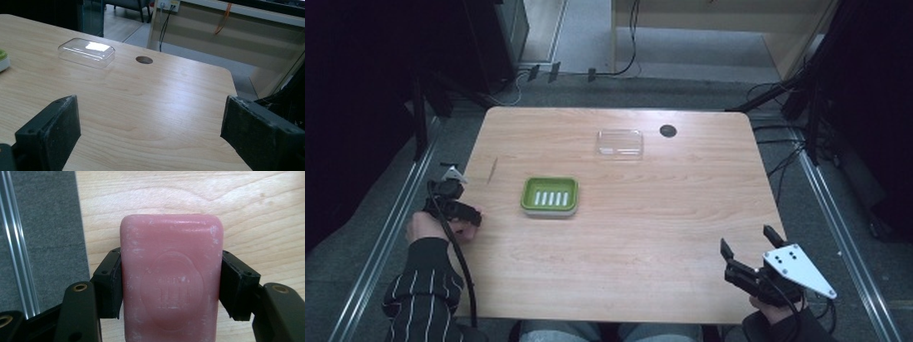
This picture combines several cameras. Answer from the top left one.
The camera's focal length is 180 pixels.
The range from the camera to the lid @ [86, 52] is 44 centimetres.
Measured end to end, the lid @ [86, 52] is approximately 13 centimetres.
